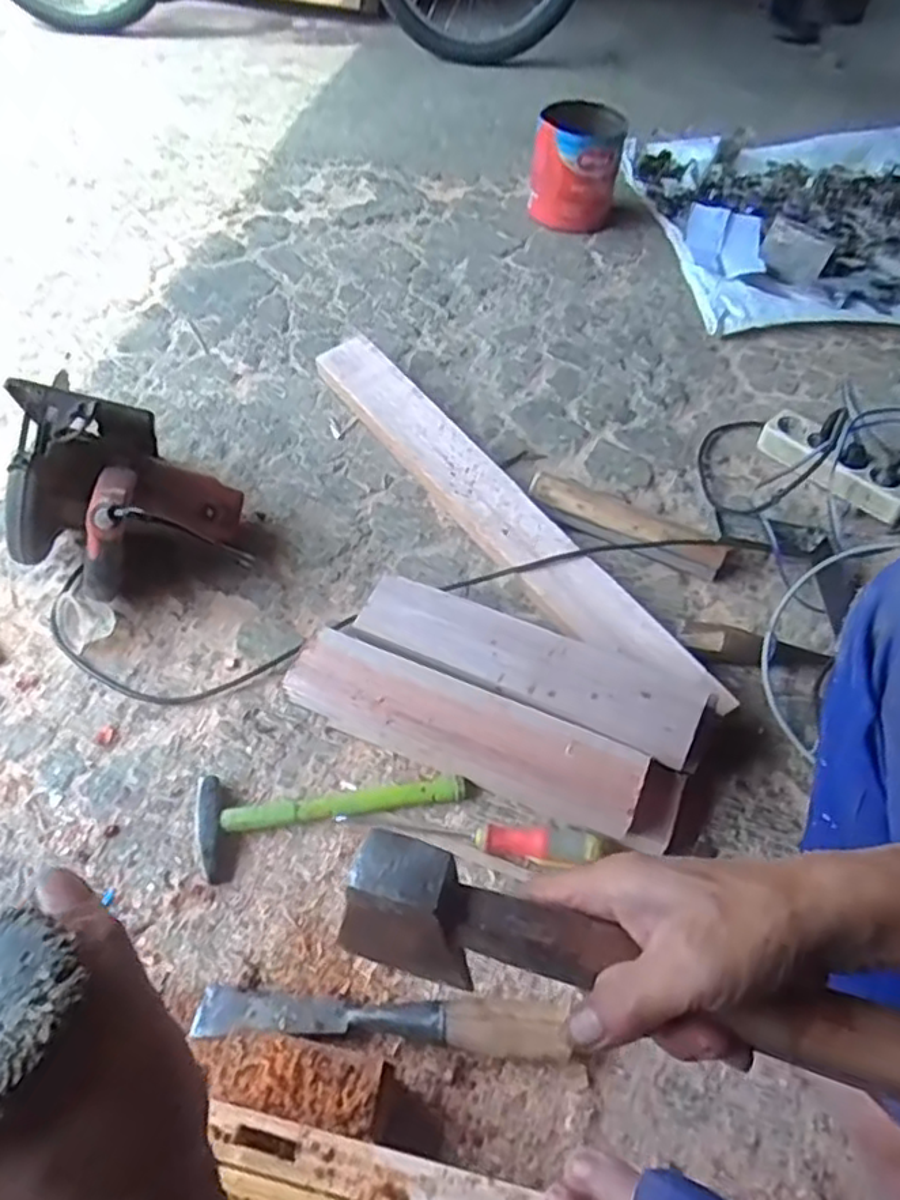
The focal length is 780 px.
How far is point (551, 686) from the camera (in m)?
0.716
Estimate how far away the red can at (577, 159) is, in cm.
135.5
